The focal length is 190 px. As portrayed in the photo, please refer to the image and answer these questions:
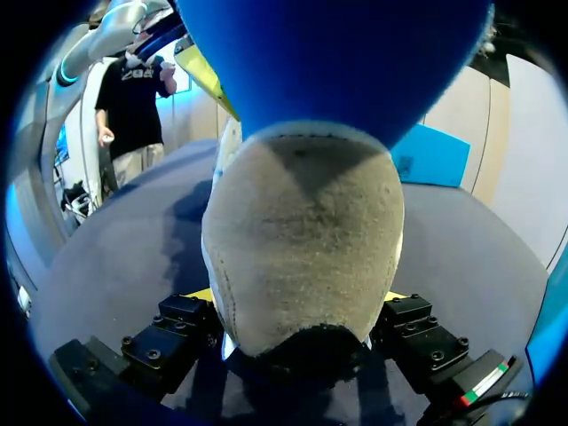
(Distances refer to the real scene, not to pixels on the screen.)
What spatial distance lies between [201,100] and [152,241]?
1.95 metres

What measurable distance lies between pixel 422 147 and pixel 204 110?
1.95 m

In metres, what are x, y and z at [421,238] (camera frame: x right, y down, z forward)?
(0.160, 0.025, 0.201)

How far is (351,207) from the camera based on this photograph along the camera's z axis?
48mm

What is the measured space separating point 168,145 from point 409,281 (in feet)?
7.29

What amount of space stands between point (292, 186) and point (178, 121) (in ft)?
7.03

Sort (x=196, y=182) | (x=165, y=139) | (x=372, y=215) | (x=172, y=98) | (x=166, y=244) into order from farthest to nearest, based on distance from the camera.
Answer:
(x=165, y=139)
(x=172, y=98)
(x=196, y=182)
(x=166, y=244)
(x=372, y=215)

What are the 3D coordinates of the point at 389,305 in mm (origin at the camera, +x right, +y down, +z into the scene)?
(43, 40, 72)

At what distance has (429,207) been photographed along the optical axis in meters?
0.28

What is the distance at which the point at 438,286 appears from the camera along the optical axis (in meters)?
0.14

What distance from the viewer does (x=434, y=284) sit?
0.452ft

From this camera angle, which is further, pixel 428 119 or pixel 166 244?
pixel 428 119

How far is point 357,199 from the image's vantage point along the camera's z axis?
0.156 ft

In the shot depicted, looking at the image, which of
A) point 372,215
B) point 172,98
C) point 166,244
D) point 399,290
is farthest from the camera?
point 172,98

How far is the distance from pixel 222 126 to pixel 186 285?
1.91 meters

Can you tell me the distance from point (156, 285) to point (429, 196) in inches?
18.09

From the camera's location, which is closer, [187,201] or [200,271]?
[200,271]

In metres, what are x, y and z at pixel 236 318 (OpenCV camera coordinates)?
(-0.020, 0.033, 0.054)

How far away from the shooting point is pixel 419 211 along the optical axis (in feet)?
0.85

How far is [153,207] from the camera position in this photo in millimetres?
236

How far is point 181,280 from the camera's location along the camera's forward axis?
0.14 m

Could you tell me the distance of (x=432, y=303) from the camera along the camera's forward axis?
121 mm

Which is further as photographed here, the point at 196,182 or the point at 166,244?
the point at 196,182
